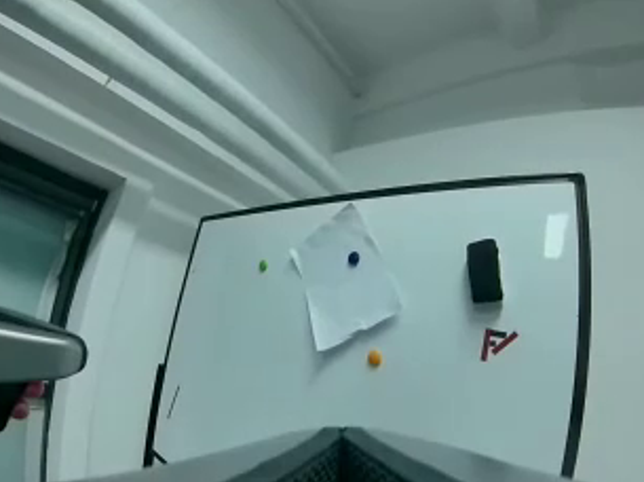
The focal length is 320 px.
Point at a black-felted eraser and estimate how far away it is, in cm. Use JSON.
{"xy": [484, 256], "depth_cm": 53.4}
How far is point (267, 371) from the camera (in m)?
0.775
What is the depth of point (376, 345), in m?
0.639
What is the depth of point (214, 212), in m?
1.465
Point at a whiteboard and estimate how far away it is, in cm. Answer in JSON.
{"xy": [243, 373], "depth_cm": 81.4}
